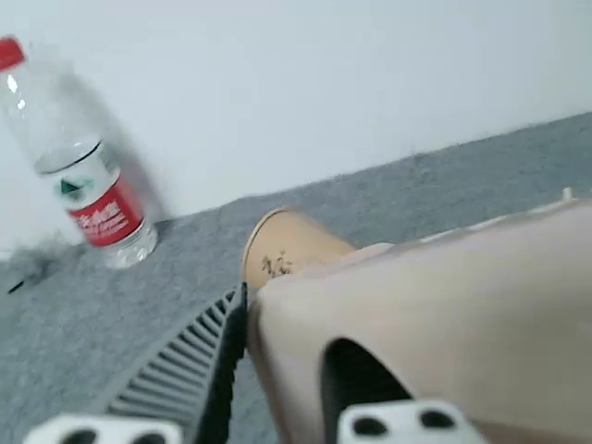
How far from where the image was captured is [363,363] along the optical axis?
0.321ft

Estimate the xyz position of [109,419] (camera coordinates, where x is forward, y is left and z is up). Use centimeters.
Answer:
(7.3, 3.1, -3.5)

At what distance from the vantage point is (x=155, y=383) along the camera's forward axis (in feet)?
0.288

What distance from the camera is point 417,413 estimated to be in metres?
0.073

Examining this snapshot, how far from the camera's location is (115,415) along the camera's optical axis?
0.076 meters

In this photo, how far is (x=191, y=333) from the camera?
10.4 centimetres

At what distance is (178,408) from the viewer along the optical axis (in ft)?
0.261

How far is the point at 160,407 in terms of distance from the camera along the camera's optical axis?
3.16 inches

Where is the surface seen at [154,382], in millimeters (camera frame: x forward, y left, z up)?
(88, 27, -34)

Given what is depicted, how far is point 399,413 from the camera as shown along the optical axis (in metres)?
0.073

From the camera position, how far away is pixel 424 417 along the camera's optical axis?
74mm

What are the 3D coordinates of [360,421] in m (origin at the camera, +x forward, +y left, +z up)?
(0.073, -0.013, -0.035)
